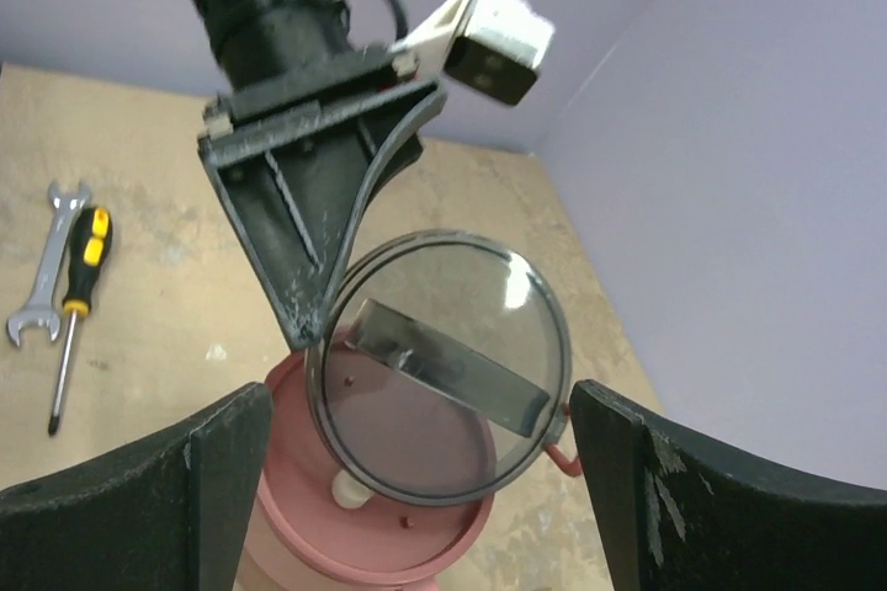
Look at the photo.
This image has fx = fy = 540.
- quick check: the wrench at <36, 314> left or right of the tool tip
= left
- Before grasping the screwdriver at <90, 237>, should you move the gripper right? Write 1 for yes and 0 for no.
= 0
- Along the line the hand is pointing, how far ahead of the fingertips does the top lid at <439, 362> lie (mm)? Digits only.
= 54
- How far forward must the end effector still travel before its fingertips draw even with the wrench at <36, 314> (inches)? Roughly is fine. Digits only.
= 8
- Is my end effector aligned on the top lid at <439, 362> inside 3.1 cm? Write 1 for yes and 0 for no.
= 0
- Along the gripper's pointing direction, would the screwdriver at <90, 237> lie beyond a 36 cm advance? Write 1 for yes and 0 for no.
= 0
